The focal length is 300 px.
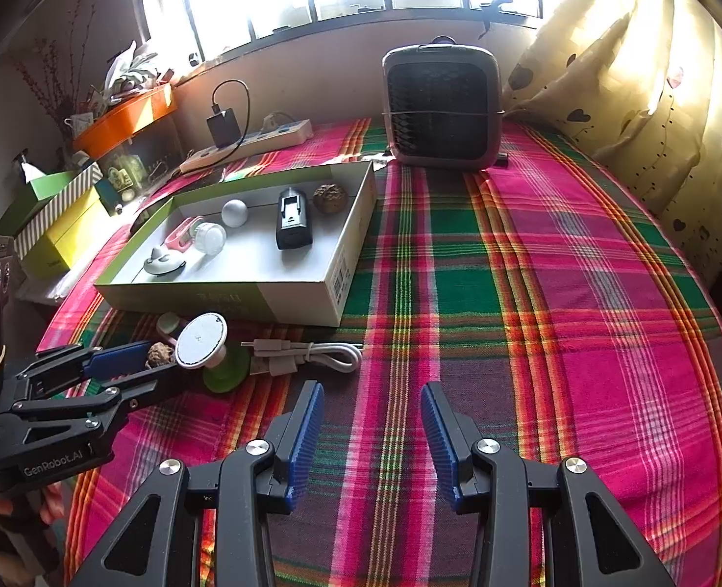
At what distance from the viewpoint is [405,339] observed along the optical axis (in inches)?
6.11

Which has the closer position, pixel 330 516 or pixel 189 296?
pixel 330 516

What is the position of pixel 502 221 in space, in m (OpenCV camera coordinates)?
(0.109, -0.057, 0.212)

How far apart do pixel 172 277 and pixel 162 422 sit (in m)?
0.141

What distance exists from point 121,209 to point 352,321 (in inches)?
23.40

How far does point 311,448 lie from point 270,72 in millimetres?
655

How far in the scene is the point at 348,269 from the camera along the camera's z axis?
0.180m

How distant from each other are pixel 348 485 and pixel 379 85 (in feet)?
1.944

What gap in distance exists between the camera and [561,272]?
0.552 feet

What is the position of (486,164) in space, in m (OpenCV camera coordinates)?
(0.121, -0.128, 0.259)

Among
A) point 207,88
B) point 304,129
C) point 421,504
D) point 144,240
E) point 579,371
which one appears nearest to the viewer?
point 421,504

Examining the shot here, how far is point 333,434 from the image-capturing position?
12.6cm

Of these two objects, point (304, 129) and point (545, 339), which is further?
point (304, 129)

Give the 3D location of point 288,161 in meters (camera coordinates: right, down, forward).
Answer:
(-0.100, -0.182, 0.379)

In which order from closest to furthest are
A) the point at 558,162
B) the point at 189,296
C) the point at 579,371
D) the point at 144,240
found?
the point at 579,371 < the point at 189,296 < the point at 144,240 < the point at 558,162

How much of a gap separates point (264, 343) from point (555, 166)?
356 millimetres

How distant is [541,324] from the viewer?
0.145 metres

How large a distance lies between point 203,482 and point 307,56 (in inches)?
25.18

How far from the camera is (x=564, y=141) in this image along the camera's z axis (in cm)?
35.5

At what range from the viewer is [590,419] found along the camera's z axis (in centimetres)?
10.3

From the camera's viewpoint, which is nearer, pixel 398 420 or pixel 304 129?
pixel 398 420

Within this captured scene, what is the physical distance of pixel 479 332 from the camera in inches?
5.90

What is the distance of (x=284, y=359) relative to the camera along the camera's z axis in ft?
0.491
